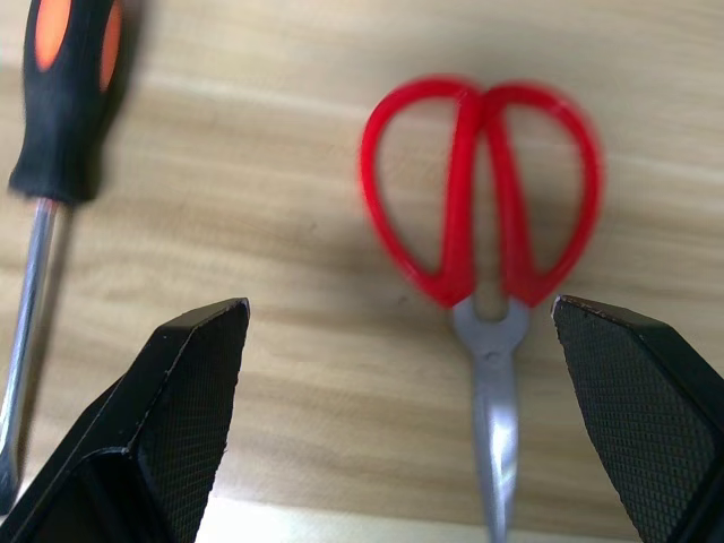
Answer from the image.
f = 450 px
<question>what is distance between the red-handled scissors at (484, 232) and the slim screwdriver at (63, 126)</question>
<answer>147 millimetres</answer>
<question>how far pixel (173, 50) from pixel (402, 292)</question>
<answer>127 millimetres</answer>
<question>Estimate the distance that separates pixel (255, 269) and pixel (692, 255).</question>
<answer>170 millimetres</answer>
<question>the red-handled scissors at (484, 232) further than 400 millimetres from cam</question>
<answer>No</answer>
